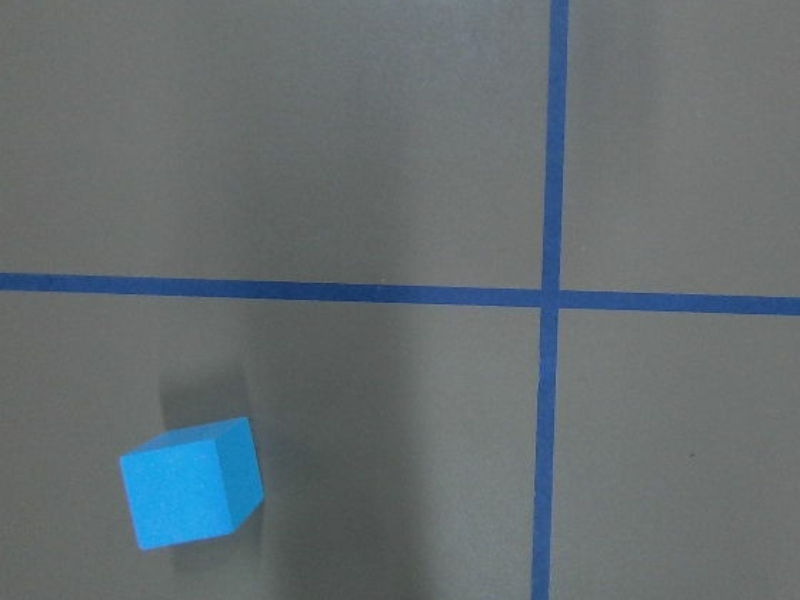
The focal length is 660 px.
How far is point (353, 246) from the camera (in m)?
0.371
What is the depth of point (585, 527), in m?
0.374
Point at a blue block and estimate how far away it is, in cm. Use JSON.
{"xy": [192, 482], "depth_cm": 32.3}
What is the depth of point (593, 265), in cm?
36.8
